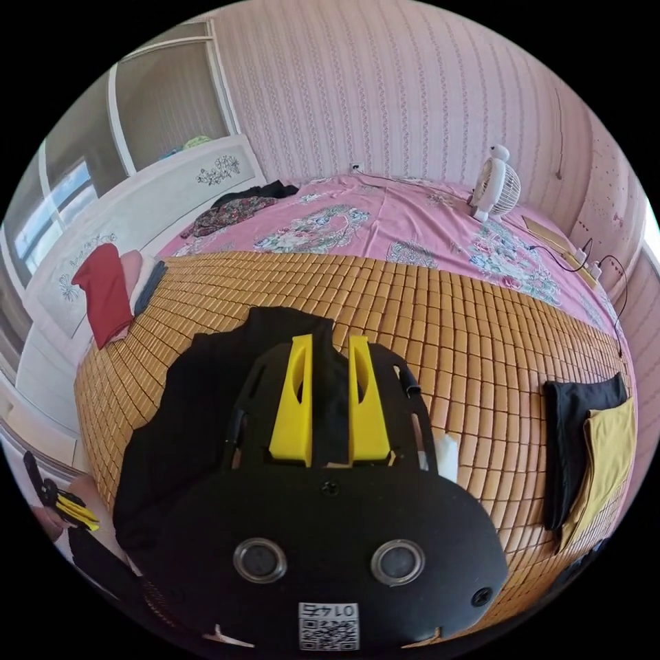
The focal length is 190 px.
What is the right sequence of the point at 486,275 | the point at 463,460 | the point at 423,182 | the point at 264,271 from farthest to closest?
the point at 423,182
the point at 264,271
the point at 486,275
the point at 463,460

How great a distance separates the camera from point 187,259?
0.730 m

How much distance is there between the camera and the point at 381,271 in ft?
1.444

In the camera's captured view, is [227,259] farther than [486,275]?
Yes

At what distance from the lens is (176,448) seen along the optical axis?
9.07 inches

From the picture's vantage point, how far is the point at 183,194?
919mm

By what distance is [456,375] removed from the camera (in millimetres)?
268

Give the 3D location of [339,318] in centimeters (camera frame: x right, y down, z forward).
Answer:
(1.7, -3.1, 36.8)

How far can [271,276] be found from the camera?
49.8 cm

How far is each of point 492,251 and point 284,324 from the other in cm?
65.8

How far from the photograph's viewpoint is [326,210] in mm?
757

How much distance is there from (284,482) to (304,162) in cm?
202.3

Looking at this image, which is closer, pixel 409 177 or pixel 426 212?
pixel 426 212

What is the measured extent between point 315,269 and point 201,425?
0.424 meters

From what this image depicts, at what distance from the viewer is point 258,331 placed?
355 millimetres

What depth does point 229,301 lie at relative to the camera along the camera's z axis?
0.464 metres

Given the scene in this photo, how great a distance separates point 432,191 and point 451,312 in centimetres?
94.4

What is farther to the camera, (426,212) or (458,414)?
(426,212)

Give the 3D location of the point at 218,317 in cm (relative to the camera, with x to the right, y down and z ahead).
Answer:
(-27.8, -4.1, 42.9)

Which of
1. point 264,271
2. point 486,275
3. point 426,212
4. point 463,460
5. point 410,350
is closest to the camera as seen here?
point 463,460

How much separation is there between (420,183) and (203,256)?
132.8cm

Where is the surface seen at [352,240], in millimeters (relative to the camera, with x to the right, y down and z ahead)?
(67, -285, 545)

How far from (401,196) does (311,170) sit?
1107 mm
